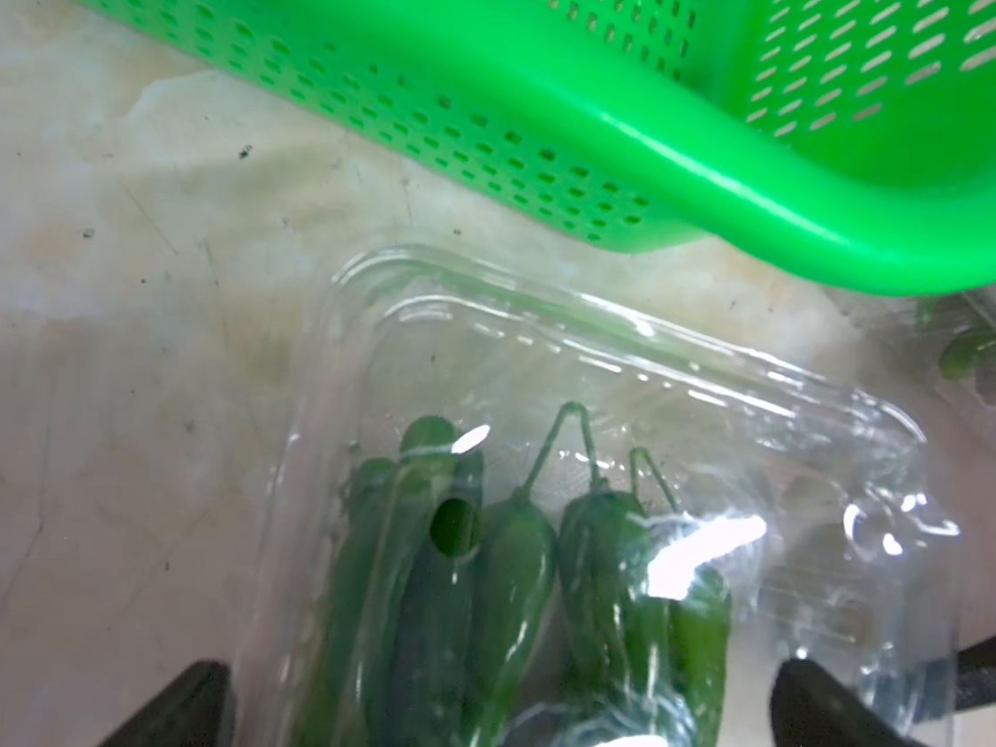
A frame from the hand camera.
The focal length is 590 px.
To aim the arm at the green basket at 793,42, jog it 3.4 inches right and 3.4 inches up.
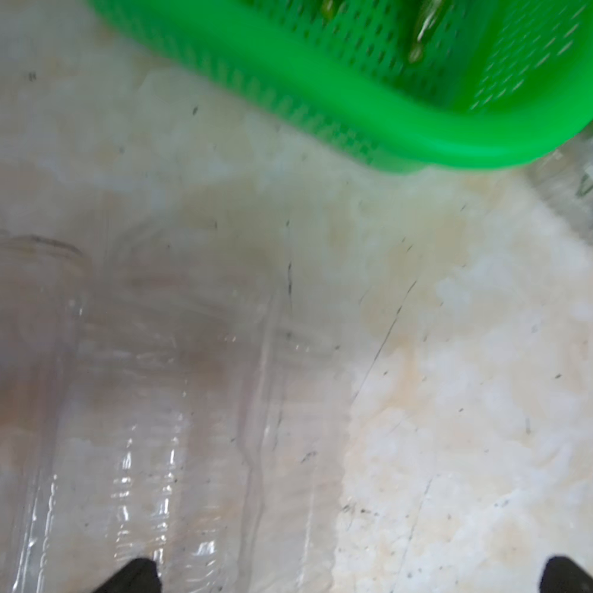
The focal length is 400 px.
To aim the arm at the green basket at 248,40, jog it 1.1 inches left and 4.4 inches up.
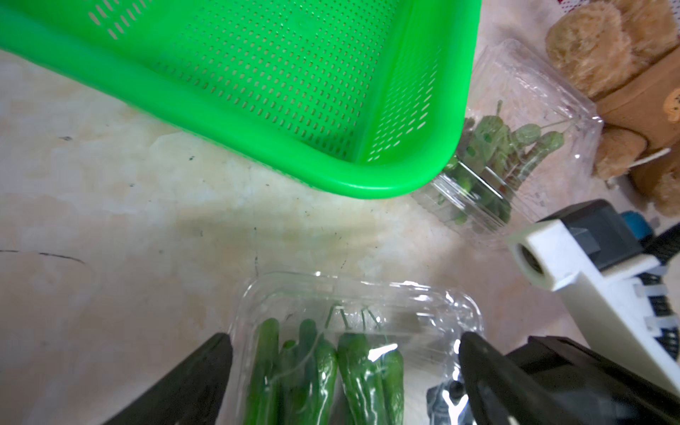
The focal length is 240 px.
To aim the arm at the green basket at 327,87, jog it 0.5 inches left and 3.3 inches up.
